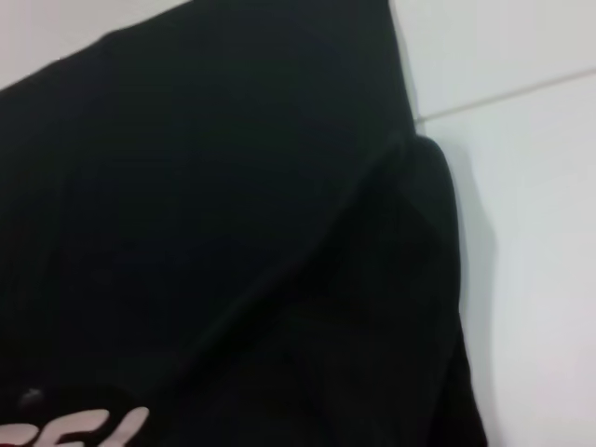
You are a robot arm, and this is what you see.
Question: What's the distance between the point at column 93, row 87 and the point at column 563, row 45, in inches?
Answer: Estimated: 14.1 inches.

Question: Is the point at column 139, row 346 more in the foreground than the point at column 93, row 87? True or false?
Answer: True

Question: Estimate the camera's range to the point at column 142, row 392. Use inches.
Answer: The camera is 11.3 inches from the point at column 142, row 392.

